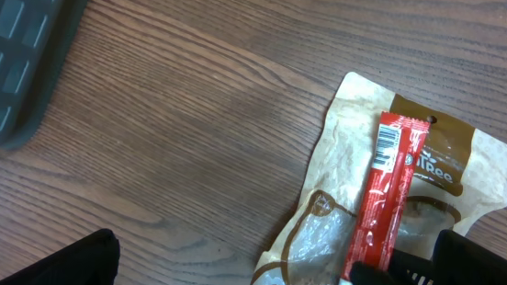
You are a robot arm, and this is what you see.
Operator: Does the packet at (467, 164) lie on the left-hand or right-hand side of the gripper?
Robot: Right.
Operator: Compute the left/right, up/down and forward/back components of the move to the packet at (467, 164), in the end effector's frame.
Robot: Right: 152 mm, down: 44 mm, forward: 127 mm.
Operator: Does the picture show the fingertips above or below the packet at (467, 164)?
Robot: Below.
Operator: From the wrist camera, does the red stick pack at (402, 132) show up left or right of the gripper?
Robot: Right.
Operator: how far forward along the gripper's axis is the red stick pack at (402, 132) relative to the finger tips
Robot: ~126 mm.
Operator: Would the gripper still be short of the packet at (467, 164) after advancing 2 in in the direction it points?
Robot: Yes.
